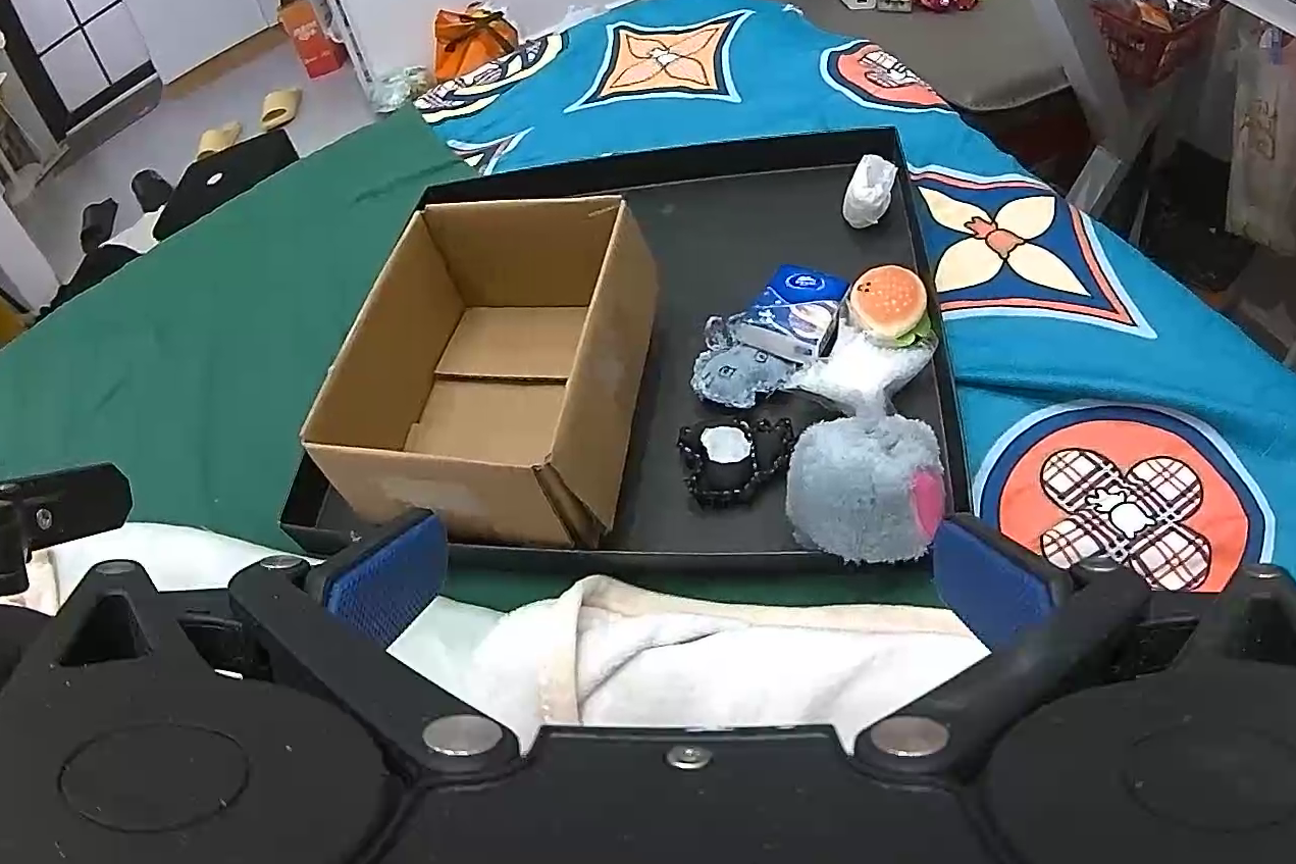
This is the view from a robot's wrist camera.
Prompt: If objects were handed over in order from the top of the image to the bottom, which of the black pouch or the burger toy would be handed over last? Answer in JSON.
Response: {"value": "the black pouch"}

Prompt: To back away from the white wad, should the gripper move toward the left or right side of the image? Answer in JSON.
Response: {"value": "left"}

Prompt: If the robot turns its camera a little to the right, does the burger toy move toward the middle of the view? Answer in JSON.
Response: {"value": "yes"}

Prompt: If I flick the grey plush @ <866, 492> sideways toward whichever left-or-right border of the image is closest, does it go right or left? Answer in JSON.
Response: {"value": "right"}

